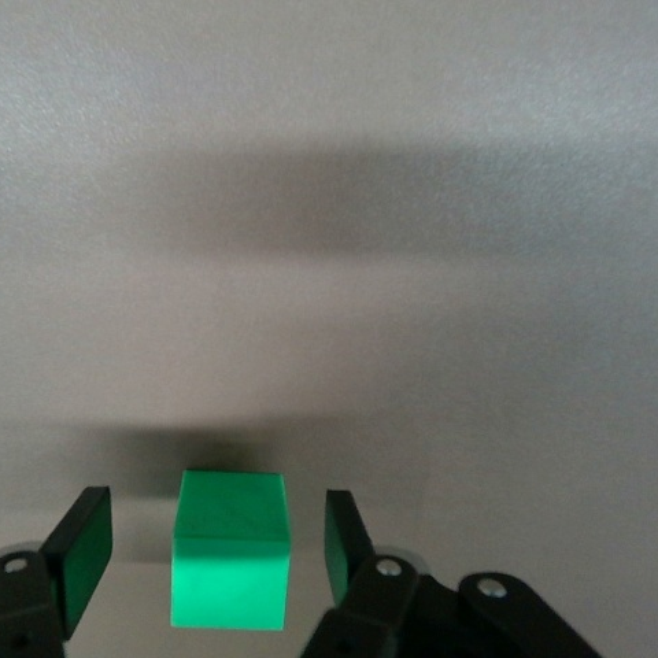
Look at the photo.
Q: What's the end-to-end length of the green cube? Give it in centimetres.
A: Approximately 4.6cm.
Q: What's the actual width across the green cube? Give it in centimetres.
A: Approximately 3.2cm.
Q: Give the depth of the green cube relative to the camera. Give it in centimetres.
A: Approximately 14.5cm.
